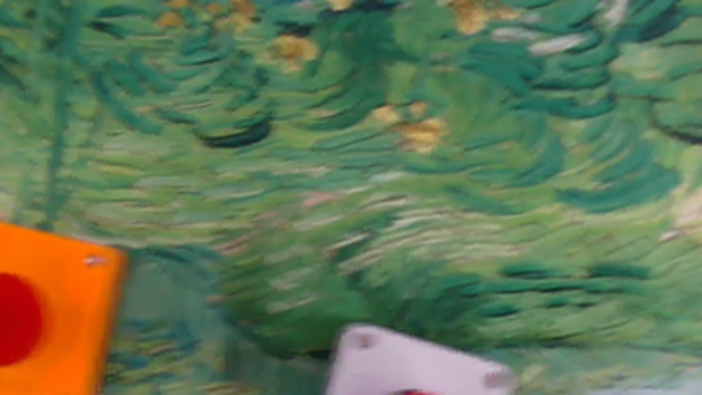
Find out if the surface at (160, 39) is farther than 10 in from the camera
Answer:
yes
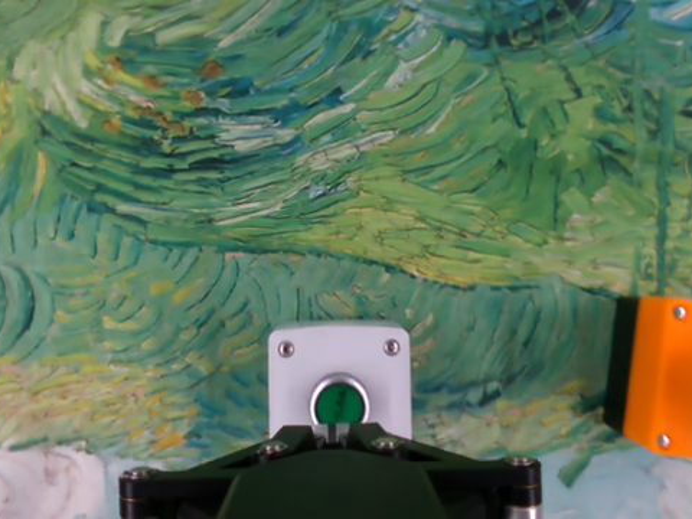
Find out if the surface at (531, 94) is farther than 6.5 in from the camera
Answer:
yes
